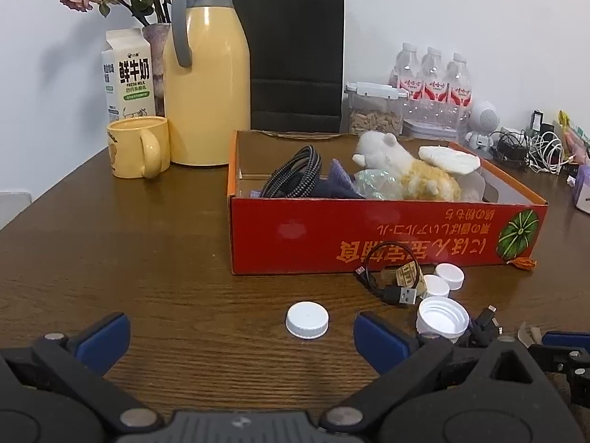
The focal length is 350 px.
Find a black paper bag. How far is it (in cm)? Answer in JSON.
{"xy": [293, 18], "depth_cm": 55.0}
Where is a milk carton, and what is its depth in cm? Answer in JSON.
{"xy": [128, 77], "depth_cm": 55.7}
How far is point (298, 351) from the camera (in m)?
0.221
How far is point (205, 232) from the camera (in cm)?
36.2
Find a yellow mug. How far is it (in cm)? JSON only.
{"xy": [139, 142], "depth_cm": 47.1}
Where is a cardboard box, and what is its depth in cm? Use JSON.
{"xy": [275, 235], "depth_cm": 27.2}
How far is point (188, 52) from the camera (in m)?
0.443
